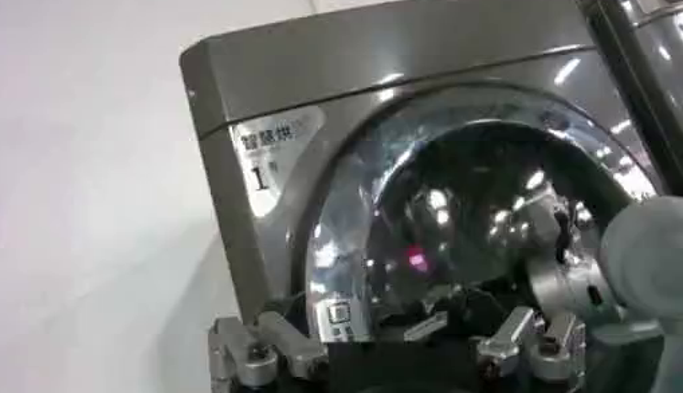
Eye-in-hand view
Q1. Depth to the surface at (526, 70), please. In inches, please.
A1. 26.1 inches

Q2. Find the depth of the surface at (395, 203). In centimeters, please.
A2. 57.1 centimeters

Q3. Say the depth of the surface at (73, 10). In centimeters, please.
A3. 137.0 centimeters

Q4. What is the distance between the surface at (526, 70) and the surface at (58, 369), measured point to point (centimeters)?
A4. 118.7 centimeters

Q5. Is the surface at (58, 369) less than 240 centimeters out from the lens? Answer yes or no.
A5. yes

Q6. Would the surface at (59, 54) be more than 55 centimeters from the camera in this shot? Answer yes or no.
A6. yes

